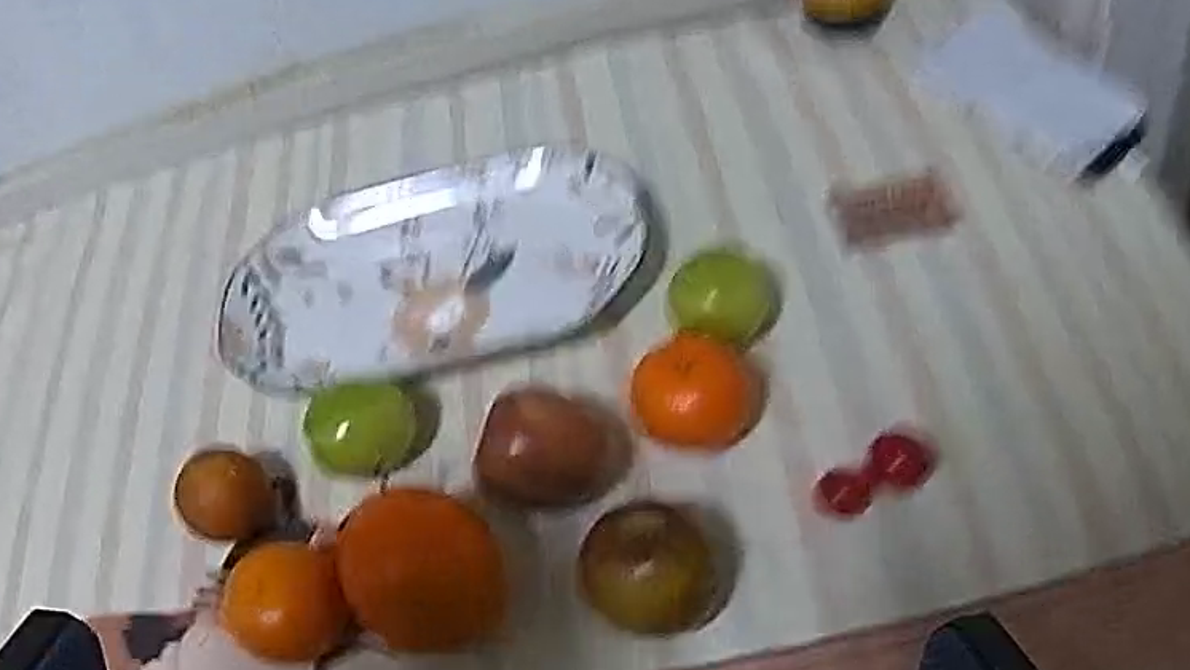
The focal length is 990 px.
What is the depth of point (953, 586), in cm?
42.3
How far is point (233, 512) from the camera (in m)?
0.518
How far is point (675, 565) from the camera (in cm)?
42.3
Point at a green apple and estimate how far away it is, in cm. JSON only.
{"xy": [723, 295], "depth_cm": 51.0}
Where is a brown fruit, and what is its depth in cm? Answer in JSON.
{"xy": [643, 562], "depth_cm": 42.4}
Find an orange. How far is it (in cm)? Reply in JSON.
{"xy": [421, 568], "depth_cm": 43.9}
